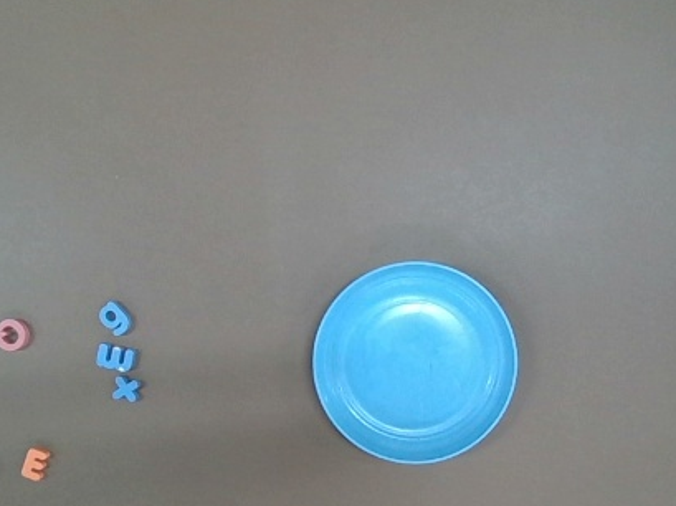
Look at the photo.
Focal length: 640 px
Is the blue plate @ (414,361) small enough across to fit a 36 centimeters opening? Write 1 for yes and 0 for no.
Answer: 1
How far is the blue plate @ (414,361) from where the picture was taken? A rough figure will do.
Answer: ~64 centimeters
